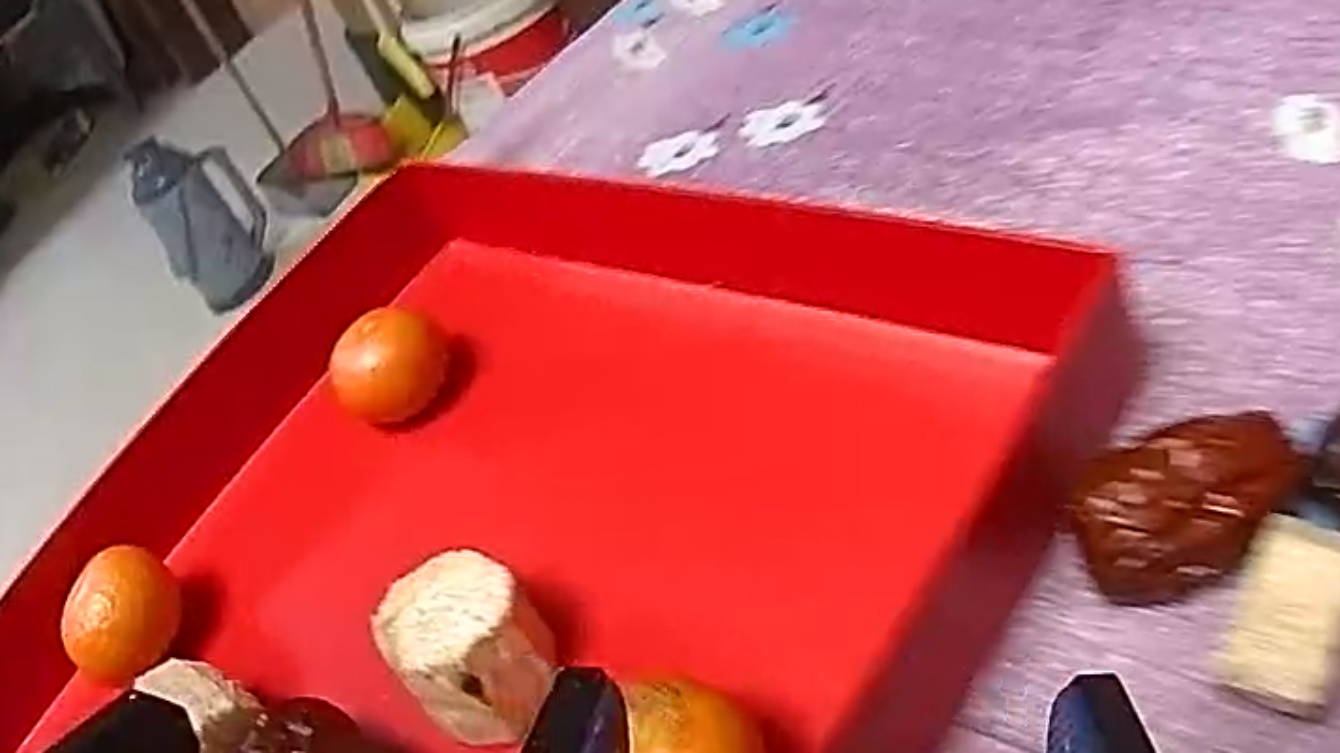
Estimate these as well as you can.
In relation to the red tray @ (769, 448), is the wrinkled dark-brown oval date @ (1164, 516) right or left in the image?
right
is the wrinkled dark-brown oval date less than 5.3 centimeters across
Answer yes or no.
yes
